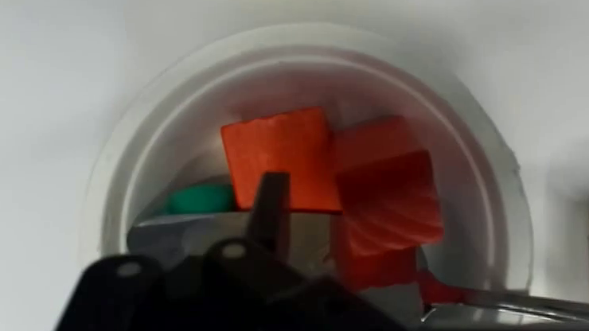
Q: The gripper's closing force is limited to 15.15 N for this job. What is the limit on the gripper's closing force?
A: The closing force is limited to 15.15 N.
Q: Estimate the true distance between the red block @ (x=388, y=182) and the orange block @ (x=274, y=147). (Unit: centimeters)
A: 5.2 cm.
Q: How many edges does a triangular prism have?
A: A triangular prism has nine edges.
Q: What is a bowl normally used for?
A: A bowl is normally used for holding food or other small items.
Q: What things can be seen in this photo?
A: There is a white bowl-like container holding red and orange blocks and a green object, with a metal handle at the right, a dark gripper at the bottom and a white surface underneath.
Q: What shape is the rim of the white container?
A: The rim of the white container is round.
